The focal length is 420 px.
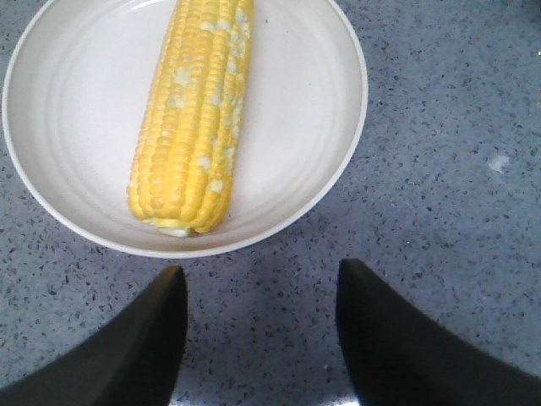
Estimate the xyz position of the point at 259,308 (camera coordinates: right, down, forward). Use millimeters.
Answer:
(0, 61, 208)

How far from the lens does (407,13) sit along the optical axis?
27.2cm

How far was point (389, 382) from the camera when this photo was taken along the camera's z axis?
8.3cm

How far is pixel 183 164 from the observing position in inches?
7.15

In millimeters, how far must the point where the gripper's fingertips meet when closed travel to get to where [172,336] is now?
31

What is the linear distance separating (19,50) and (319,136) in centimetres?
17.3

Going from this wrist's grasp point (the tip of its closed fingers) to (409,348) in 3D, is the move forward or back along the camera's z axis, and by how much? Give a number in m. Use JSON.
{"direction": "back", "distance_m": 0.045}

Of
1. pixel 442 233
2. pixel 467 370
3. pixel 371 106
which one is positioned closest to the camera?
pixel 467 370

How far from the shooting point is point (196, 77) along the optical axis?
0.640ft

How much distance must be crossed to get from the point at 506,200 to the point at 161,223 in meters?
0.183

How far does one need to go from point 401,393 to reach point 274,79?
0.201 meters

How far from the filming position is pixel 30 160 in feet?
0.705

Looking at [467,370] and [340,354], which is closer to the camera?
[467,370]

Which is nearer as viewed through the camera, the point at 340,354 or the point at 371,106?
the point at 340,354

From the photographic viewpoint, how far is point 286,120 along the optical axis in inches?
9.44

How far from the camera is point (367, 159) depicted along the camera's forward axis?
0.237 m

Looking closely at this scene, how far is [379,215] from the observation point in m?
0.226

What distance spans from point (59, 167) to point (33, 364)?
9.7 cm

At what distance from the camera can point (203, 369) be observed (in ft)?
0.653

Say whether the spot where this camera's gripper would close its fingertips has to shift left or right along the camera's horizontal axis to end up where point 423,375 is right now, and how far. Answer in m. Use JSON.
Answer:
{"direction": "right", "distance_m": 0.026}

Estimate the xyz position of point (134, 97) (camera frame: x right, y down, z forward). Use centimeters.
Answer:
(-7.3, -5.1, 24.4)

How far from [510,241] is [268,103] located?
0.150 meters

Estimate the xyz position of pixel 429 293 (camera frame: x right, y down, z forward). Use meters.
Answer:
(0.086, 0.055, 0.214)

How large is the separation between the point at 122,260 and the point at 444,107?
20.1 centimetres

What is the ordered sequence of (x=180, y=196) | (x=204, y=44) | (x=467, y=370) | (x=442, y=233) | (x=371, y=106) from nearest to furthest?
(x=467, y=370)
(x=180, y=196)
(x=204, y=44)
(x=442, y=233)
(x=371, y=106)

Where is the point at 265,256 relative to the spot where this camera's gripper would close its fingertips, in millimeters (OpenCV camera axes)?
(2, 7, 96)
